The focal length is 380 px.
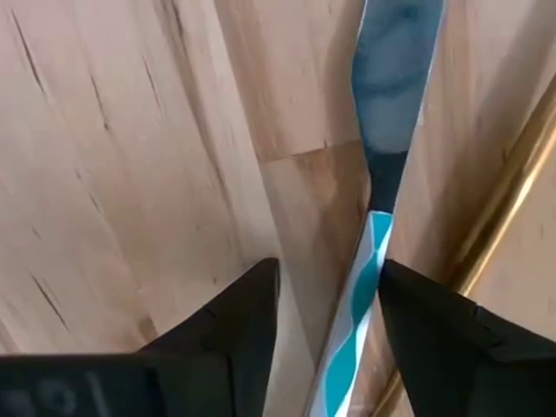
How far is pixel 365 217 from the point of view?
94mm

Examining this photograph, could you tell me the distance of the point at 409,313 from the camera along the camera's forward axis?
80 millimetres

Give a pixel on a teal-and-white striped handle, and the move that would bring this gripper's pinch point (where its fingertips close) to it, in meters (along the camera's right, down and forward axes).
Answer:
(357, 304), offset (0.005, 0.007, -0.009)

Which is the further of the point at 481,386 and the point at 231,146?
the point at 231,146

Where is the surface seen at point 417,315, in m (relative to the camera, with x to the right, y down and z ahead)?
(0.029, 0.022, 0.076)

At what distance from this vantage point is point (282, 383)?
0.382ft

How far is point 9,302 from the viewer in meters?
0.106

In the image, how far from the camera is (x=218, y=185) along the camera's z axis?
0.306 feet

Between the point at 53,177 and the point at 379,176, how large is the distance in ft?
0.258

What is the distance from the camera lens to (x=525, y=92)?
0.277 feet

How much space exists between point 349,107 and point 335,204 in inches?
0.95

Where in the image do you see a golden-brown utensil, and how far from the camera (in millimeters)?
(532,151), 89 millimeters

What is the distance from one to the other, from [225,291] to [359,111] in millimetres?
50

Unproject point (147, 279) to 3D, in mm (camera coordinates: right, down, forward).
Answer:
(-35, 19, 103)

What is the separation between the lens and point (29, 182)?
9.3 cm

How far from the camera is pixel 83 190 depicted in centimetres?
9.4

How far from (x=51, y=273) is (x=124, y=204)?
0.099ft

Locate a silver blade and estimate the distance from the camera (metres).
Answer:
[393,70], 0.081 metres

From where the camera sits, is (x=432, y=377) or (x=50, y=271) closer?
(x=432, y=377)

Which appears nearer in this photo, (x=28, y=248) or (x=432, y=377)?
(x=432, y=377)
